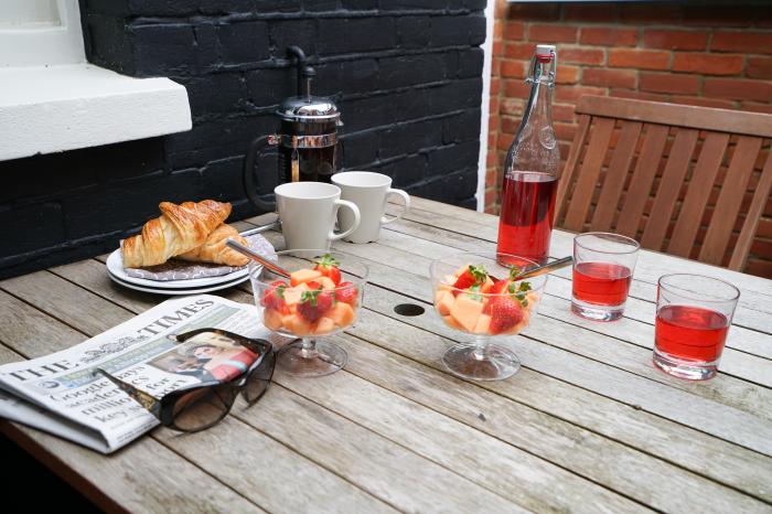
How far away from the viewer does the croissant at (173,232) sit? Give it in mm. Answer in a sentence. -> Seen from the camera, the croissant at (173,232) lies at a depth of 1291 mm.
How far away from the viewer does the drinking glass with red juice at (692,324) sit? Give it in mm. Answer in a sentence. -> Seen from the camera, the drinking glass with red juice at (692,324) lies at a depth of 1132 mm.
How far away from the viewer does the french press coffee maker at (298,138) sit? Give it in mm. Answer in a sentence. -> Seen from the camera, the french press coffee maker at (298,138) lies at a depth of 1456 mm.
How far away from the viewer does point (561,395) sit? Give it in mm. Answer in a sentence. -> Seen from the camera, point (561,395) lies at a depth of 1092 mm.
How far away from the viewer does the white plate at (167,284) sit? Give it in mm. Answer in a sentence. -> Seen from the camera, the white plate at (167,284) lies at a depth of 1265 mm.
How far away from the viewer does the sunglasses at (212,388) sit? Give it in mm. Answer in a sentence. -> Seen from the camera, the sunglasses at (212,388) lies at a depth of 1045 mm.
